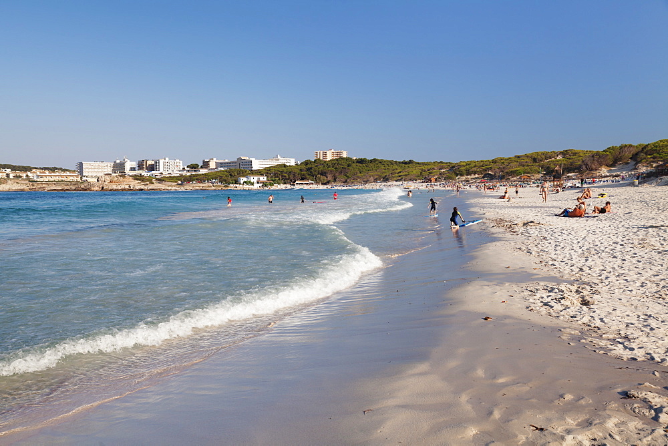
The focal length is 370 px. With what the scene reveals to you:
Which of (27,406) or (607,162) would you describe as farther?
(607,162)

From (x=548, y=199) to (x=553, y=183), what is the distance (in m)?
30.3

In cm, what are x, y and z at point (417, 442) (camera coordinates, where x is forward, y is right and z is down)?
(246, 56, 147)

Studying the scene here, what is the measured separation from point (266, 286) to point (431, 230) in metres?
11.3

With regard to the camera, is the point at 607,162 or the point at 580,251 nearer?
the point at 580,251

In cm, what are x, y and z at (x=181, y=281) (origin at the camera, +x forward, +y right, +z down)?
(821, -341, 131)

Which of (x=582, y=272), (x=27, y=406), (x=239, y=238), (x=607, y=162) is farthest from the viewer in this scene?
(x=607, y=162)

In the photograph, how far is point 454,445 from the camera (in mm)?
2420

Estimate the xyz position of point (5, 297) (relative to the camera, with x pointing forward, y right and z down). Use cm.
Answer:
(697, -622, 141)

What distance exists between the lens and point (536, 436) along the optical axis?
2439 millimetres

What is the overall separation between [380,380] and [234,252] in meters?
9.31

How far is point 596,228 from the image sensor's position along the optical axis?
13102 millimetres

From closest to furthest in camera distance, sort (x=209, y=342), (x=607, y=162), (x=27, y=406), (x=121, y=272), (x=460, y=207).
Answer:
(x=27, y=406) → (x=209, y=342) → (x=121, y=272) → (x=460, y=207) → (x=607, y=162)

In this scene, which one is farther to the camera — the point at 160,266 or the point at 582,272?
the point at 160,266

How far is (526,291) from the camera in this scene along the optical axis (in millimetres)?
6129

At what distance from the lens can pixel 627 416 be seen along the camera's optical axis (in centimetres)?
261

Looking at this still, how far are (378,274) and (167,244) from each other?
28.0 ft

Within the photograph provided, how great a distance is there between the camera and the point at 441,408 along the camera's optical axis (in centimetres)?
285

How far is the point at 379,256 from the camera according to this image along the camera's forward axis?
11539 millimetres

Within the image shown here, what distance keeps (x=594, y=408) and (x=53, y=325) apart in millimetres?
6826

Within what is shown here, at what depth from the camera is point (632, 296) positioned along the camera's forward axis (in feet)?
17.7

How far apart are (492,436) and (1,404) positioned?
454cm

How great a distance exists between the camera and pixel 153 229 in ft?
61.8
